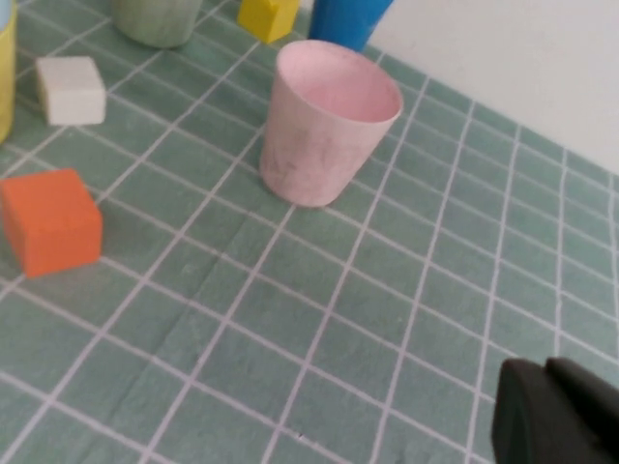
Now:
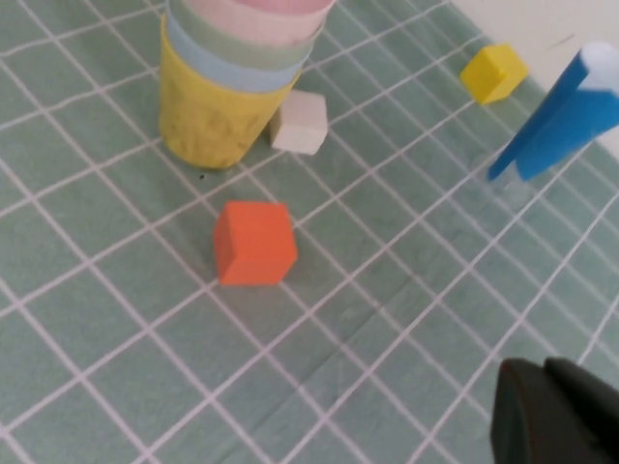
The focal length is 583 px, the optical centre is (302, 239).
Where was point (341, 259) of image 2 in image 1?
[165, 218]
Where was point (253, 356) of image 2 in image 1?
[89, 341]
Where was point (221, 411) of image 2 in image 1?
[67, 410]
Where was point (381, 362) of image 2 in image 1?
[237, 306]
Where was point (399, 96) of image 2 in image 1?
[181, 50]
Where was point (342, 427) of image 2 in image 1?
[213, 381]
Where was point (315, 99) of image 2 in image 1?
[80, 60]
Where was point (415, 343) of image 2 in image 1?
[267, 278]
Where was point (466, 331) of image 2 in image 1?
[315, 251]
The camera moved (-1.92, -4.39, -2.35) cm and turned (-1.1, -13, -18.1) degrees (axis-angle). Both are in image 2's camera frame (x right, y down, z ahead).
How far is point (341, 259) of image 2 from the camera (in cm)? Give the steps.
Match in image 1: (165, 218)
Lens distortion: small
With the camera's turn undone = (165, 218) rotated by (1.1, 13, 18.1) degrees = (312, 187)
Shift in y = 187 - 259 = -72 px
Pixels from centre = 187 - 239 = -52 px
Depth = (focal length × move down - pixels from centre × move ahead) / shift = (583 × (-4.39) - (-52) × (-2.35)) / (-72) = (-2559.37 - 122.2) / (-72) = -2681.57 / (-72) = 37.2 cm
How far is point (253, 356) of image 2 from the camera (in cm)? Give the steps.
Match in image 1: (89, 341)
Lens distortion: small
With the camera's turn undone = (89, 341) rotated by (1.1, 13, 18.1) degrees = (210, 277)
Shift in y = 277 - 356 = -79 px
Pixels from centre = 277 - 239 = 38 px
Depth = (focal length × move down - pixels from centre × move ahead) / shift = (583 × (-4.39) - 38 × (-2.35)) / (-79) = (-2559.37 - (-89.3)) / (-79) = -2470.07 / (-79) = 31.3 cm
